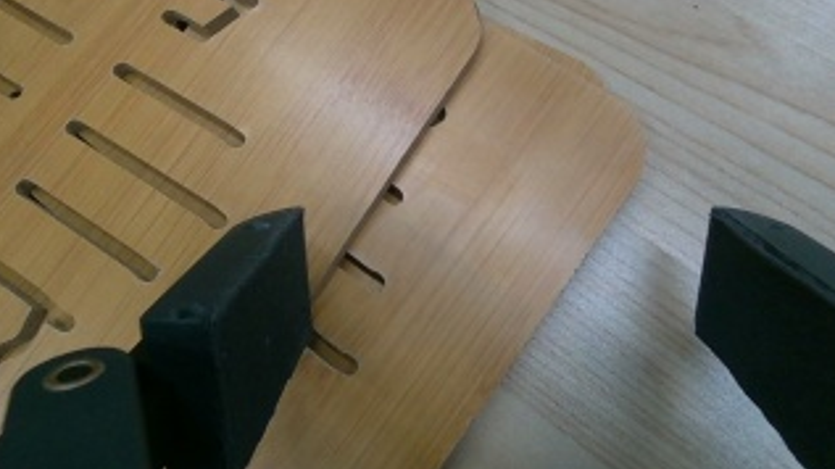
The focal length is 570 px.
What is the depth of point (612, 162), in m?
0.112
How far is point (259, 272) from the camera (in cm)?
7.0
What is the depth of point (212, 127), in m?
0.118
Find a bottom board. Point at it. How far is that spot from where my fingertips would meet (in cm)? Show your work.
Where the fingertips would meet: pixel (502, 241), depth ≈ 11.2 cm
Bottom board: pixel (517, 175), depth ≈ 11.2 cm
Forward = object depth − fingertip depth = 11.2 − 11.2 = 0.0 cm
Right of the fingertips ≈ 0.3 cm
Down from the fingertips ≈ -1.3 cm
Straight-line distance = √(forward² + right² + down²) = √(0.0² + 0.3² + (-1.3)²) = 1.3 cm
